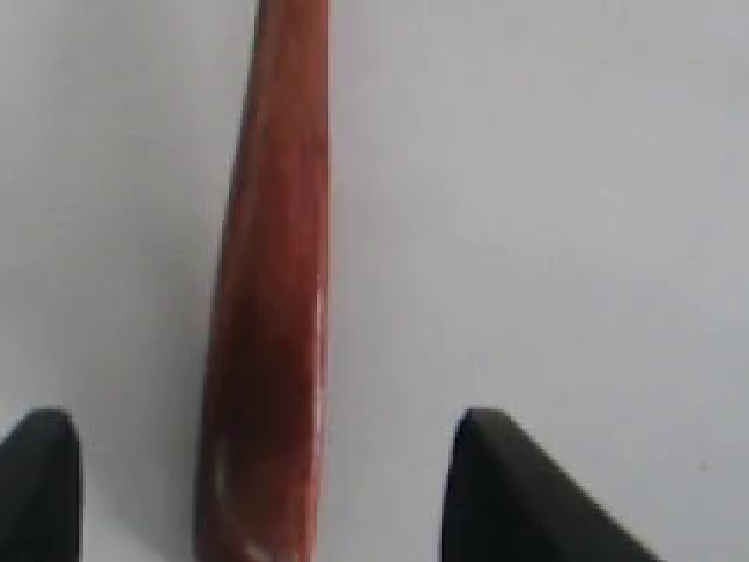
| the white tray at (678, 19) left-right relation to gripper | right |
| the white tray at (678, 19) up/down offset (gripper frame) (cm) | up: 4.1 |
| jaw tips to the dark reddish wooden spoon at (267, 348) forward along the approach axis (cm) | 2.8 |
